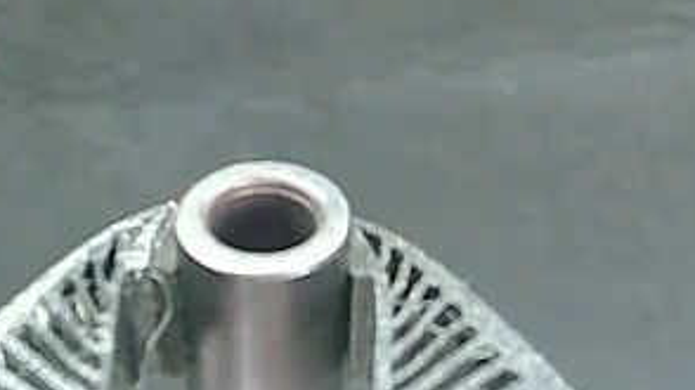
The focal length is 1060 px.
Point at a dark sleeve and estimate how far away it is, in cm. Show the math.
Position in the image: (265, 381)
Edge pixels: (177, 325), (350, 334)
Span in the image = sqrt((350 - 177)^2 + (334 - 325)^2) = 173 px
Real span ≈ 2.1 cm
Distance = focal length * real span / span in the image = 1060 * 2.1 / 173 = 12.9 cm
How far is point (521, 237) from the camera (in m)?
0.348
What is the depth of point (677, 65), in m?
0.371
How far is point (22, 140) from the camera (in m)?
0.334
